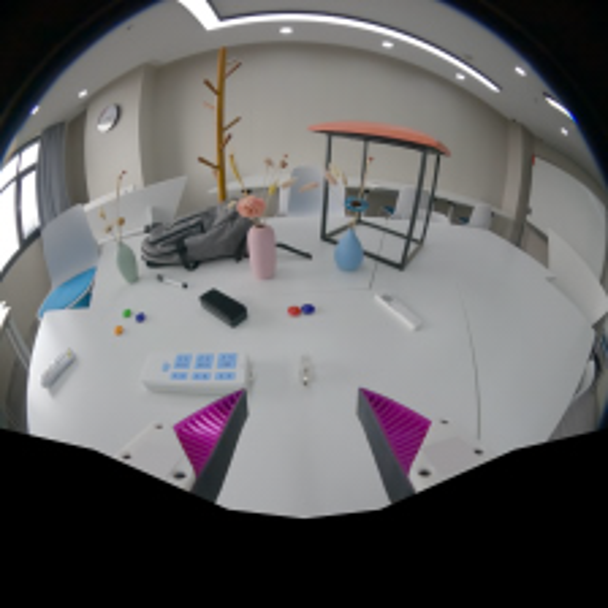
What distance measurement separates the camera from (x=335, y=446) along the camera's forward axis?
31.6 cm

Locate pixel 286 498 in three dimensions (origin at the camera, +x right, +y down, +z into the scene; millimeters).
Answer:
(-25, 272, 245)

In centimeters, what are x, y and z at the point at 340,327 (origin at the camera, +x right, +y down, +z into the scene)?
(8.3, 5.5, 53.9)

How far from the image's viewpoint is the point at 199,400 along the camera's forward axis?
0.369 m

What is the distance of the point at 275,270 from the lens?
74.3 centimetres

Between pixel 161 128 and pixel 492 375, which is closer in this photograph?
pixel 492 375

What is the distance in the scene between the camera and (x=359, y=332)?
0.524 m

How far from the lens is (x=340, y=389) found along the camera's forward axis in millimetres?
403

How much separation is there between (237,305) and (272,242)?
206 millimetres

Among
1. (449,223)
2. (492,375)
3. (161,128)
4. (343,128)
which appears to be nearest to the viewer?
(492,375)

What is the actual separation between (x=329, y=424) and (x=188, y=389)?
0.826 feet

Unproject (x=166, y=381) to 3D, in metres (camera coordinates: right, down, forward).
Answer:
(-0.248, 0.141, 0.360)

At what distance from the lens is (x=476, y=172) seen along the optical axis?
2.461 meters

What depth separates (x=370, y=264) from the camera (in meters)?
0.789

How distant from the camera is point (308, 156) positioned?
2.384m

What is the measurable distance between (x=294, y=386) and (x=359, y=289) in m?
0.367

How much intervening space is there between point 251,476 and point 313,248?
30.26 inches

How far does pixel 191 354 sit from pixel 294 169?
1518 millimetres

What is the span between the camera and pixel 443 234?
1.132 metres

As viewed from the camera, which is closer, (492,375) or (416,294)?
(492,375)

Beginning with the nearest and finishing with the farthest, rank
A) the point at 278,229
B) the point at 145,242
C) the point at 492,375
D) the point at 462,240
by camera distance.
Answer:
the point at 492,375, the point at 145,242, the point at 278,229, the point at 462,240

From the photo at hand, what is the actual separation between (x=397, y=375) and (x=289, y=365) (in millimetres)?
214

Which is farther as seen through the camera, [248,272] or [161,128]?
[161,128]
